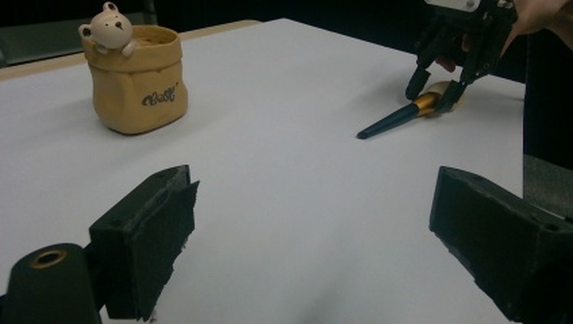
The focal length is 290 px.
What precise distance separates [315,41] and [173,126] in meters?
0.377

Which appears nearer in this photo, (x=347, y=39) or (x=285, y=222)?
(x=285, y=222)

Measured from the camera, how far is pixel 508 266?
0.069 m

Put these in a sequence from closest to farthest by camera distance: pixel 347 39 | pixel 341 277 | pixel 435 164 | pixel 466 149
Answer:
pixel 341 277, pixel 435 164, pixel 466 149, pixel 347 39

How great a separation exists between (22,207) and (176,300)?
13.2cm

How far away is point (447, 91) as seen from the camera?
13.14 inches

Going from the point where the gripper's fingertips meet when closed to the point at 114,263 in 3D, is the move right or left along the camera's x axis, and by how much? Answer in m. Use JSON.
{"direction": "left", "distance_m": 0.048}

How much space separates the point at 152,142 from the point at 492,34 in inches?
13.95

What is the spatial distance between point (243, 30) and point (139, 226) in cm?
58.2

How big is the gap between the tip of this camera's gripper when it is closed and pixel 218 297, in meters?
0.097

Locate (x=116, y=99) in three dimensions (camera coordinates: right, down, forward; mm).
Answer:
(-142, -53, 246)

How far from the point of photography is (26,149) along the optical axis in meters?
0.243

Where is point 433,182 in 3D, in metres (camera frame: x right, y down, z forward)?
(0.133, 0.019, 0.262)

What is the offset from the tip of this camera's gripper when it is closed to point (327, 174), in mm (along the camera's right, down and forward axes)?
(26, 5, 143)

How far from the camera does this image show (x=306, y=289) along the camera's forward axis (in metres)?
0.170

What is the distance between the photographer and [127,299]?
2.57 inches

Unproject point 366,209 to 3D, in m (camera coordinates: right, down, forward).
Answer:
(0.063, 0.038, 0.226)

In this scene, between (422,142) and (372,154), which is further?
(422,142)

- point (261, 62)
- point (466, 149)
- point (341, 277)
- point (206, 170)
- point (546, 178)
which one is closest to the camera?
point (341, 277)

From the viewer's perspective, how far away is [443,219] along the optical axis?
0.293 ft

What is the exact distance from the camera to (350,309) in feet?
0.537

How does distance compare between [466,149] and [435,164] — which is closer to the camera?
[435,164]

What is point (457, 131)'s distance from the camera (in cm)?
34.2

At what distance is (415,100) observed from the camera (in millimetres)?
348

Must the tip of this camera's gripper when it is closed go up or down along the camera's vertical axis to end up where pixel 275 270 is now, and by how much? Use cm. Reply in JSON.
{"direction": "down", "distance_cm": 6.0}

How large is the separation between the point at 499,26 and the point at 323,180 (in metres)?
0.242

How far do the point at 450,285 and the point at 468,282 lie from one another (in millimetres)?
14
